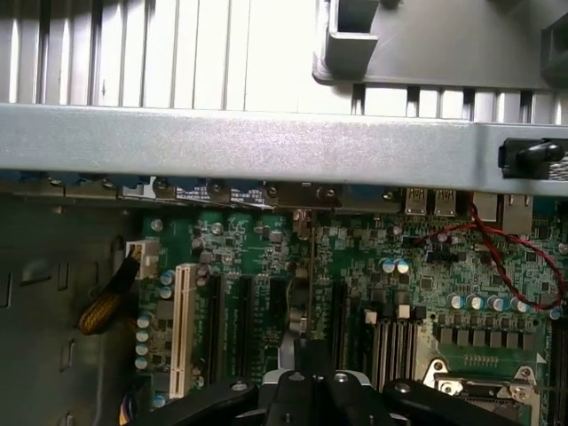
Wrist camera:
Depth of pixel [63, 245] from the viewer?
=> 6.8 inches.
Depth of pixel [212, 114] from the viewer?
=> 3.3 inches.
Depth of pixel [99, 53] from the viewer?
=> 10.4 inches.
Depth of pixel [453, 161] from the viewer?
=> 3.2 inches.
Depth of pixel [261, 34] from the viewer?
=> 10.1 inches.
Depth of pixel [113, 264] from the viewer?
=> 8.7 inches.
